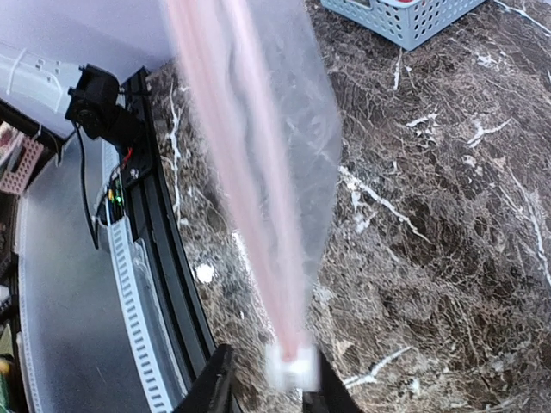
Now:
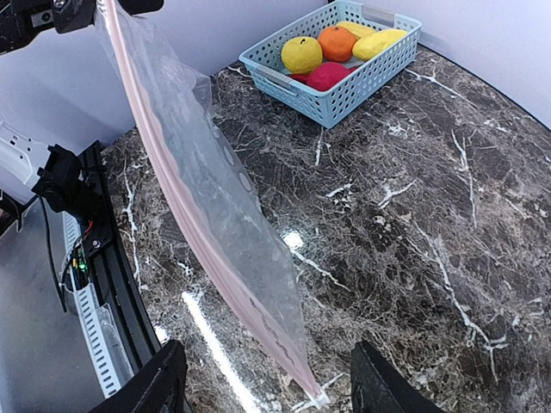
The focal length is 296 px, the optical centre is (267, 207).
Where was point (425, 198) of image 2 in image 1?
[521, 142]
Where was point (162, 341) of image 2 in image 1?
[199, 285]
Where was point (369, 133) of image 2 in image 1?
[456, 60]
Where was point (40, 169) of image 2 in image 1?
[70, 88]
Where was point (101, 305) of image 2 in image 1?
[134, 240]
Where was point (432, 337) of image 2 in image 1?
[517, 315]
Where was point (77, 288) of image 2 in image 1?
[112, 222]
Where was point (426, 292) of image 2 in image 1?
[517, 258]
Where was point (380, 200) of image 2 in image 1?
[470, 136]
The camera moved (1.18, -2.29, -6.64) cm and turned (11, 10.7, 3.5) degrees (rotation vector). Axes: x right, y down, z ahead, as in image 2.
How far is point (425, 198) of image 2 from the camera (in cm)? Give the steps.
Match in image 1: (521, 142)
Lens distortion: too large to triangulate
Depth ≈ 35.4 cm
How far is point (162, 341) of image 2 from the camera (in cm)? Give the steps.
Match in image 1: (199, 285)
Lens distortion: too large to triangulate
Depth ≈ 34.6 cm
